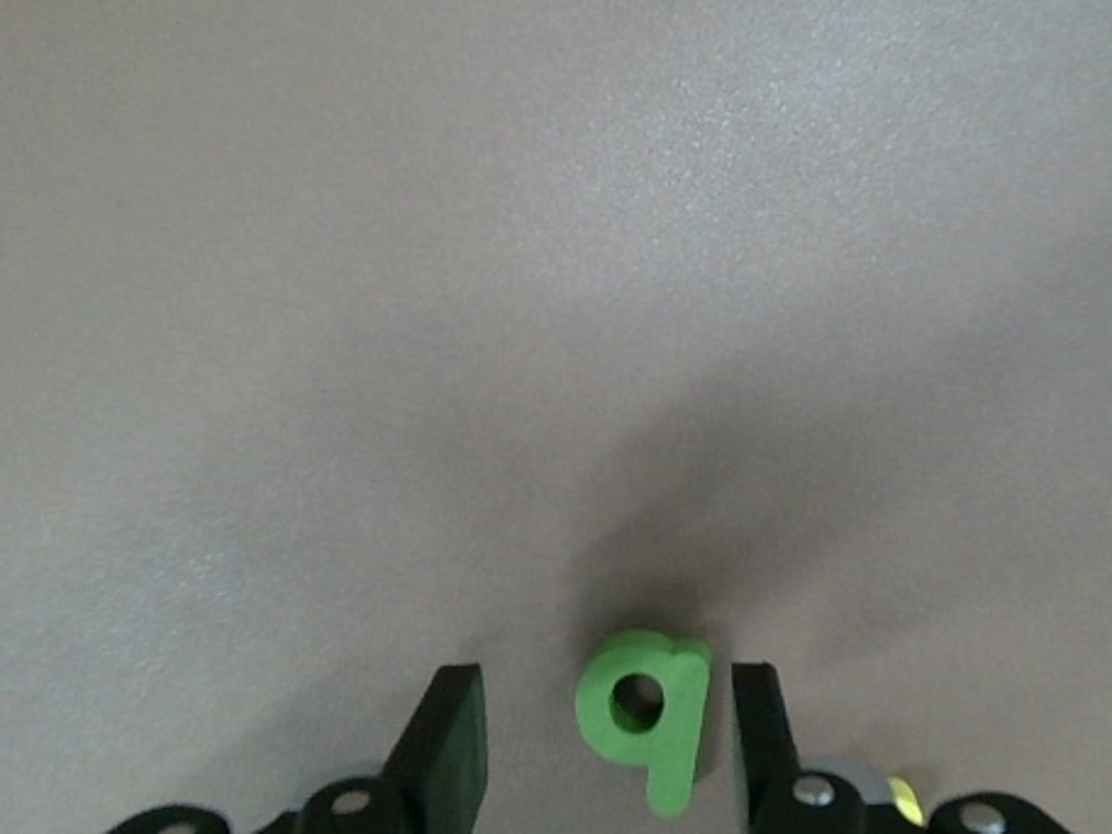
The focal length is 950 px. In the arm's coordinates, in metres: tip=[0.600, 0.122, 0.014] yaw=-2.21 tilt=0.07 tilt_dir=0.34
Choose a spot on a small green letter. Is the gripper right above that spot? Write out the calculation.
Small green letter: pixel (645, 679)
Spot straight below the gripper: (614, 678)
Error right in the picture ≈ 0.005 m
Error up in the picture ≈ -0.004 m
Picture right, in the arm's axes = (cos(yaw), sin(yaw)) = (cos(-2.21), sin(-2.21)) = (-0.597, -0.803)
Picture up, in the arm's axes = (-sin(yaw), cos(yaw)) = (0.803, -0.597)
Move = error right × picture right + error up × picture up = 0.005 × (-0.597, -0.803) + (-0.004) × (0.803, -0.597) = (-0.006, -0.002) m
Target = tip + move = (0.600, 0.122) + (-0.006, -0.002) = (0.594, 0.120) m
Distance to move = √((-0.006)² + (-0.002)²) = 0.006 m
Lined up (within 0.02 m)? 0.006 < 0.02, so yes
